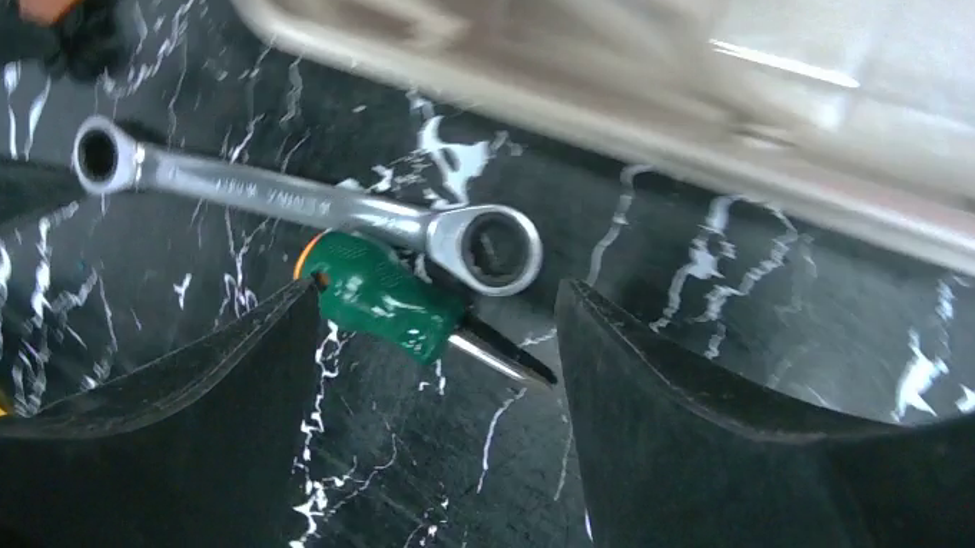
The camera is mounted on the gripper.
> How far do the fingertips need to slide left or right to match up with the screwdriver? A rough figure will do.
Left: 2 centimetres.
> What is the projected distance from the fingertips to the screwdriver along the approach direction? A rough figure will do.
3 centimetres.
